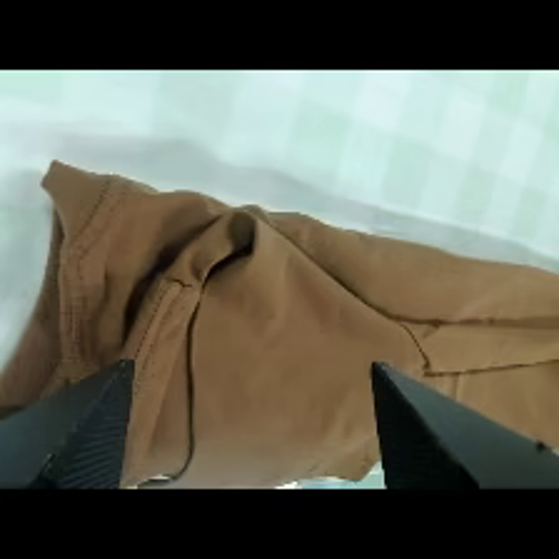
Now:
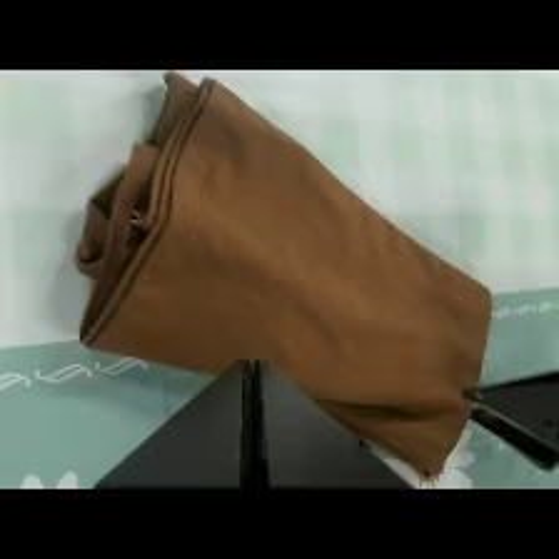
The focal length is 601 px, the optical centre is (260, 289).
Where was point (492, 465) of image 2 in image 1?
out of view
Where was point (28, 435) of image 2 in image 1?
out of view
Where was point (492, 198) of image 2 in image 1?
out of view
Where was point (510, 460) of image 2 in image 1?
out of view
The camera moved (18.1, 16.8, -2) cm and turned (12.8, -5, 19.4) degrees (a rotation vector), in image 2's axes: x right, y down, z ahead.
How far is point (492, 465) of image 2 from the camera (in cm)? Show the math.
Same point in image 1: out of view, so can't triangulate
Depth by eye: about 53.4 cm
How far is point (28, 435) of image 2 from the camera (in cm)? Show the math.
Same point in image 1: out of view, so can't triangulate
Depth by eye: about 32.4 cm
